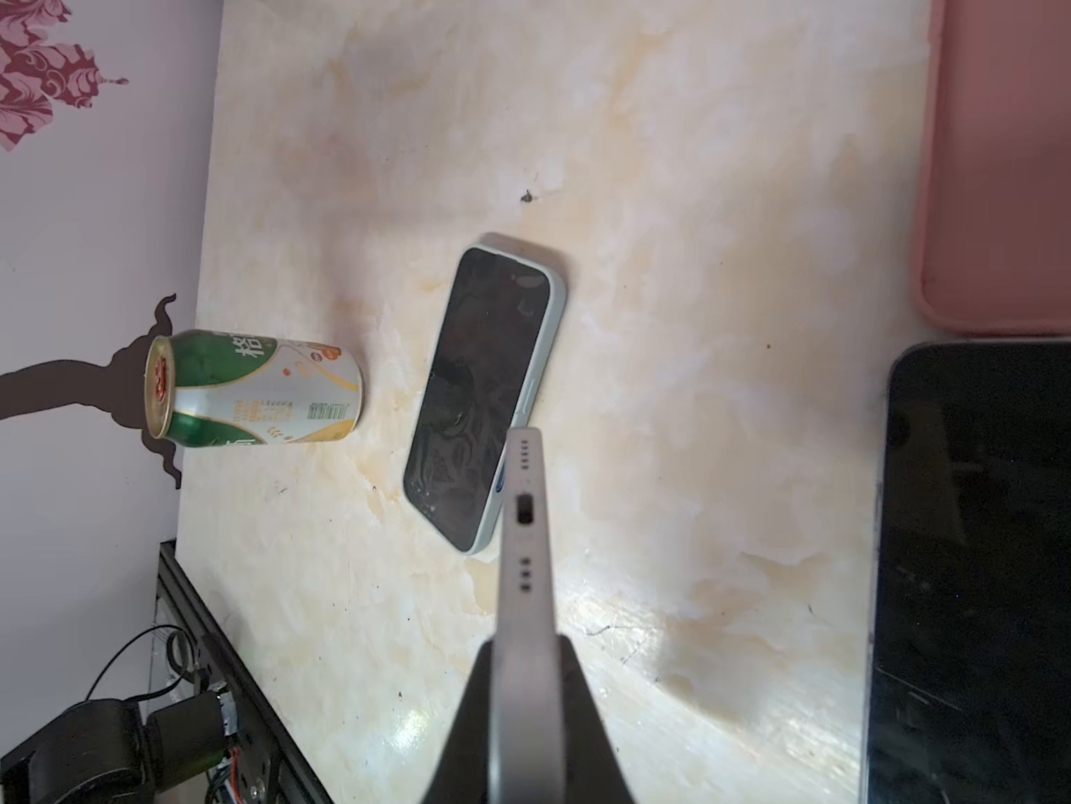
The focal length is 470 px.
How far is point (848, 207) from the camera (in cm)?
15.4
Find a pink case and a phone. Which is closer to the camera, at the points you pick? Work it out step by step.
Pink case: at (1065, 178), depth ≈ 12.2 cm
Phone: at (505, 302), depth ≈ 23.6 cm
Comparison: 12.2 < 23.6
Closer to the camera: pink case
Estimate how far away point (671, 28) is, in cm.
19.4
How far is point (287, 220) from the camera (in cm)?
42.7
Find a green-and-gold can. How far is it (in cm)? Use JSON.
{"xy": [236, 389], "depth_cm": 26.6}
